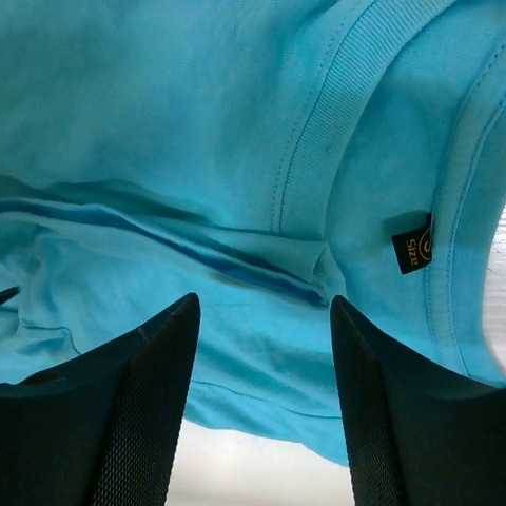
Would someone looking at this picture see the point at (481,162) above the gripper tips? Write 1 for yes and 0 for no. 1
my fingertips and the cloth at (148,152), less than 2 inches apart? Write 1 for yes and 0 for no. 0
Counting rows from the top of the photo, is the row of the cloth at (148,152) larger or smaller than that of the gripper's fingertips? smaller
